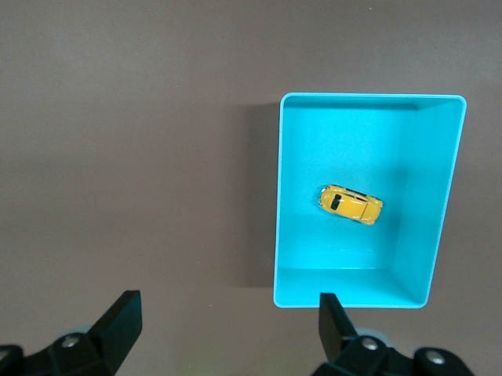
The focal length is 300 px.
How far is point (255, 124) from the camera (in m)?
0.489
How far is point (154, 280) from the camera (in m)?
0.563
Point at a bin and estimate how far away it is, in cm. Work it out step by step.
Location: (353, 295)
Opposite edges: (277, 198), (447, 204)
Apparent size = √((447 − 277)² + (204 − 198)²) = 170 px
True size ≈ 24.9 cm
Depth = focal length × true size ÷ apparent size = 300 × 24.9 ÷ 170 = 43.9 cm
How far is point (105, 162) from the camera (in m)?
0.505
